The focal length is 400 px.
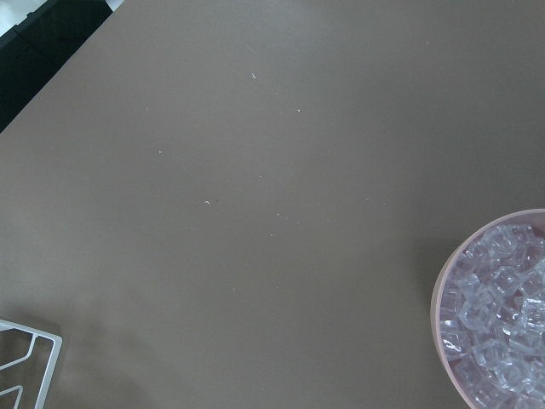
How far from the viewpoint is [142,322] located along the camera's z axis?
446 mm

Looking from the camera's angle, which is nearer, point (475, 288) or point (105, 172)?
point (475, 288)

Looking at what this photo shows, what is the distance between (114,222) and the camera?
467 mm

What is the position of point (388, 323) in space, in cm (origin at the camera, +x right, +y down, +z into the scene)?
(12.5, 12.6, 42.9)

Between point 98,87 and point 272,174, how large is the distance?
0.810 feet

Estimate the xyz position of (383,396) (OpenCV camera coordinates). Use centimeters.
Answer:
(11.7, 20.0, 41.7)

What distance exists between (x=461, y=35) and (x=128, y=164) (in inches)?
16.94

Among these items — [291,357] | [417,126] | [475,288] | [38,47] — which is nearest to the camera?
[475,288]

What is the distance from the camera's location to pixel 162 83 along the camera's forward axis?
0.491 meters

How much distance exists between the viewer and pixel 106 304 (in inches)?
17.79

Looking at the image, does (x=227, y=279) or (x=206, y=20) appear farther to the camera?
(x=206, y=20)

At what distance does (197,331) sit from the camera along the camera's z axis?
0.440 metres

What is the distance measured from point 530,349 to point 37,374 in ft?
1.683

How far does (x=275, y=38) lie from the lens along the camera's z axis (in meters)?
0.491

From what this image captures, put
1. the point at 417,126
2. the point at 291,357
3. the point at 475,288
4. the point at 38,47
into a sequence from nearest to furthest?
the point at 475,288, the point at 291,357, the point at 417,126, the point at 38,47

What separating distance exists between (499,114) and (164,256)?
1.379 ft

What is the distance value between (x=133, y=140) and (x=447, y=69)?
0.387 metres

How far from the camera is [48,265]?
1.521 feet

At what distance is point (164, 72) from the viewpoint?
49.4 cm

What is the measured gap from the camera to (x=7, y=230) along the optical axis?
1.555ft

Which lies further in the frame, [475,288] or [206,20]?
[206,20]

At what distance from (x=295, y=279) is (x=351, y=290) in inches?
2.48

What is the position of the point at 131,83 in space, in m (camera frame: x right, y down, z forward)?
(-0.176, -0.154, 0.494)
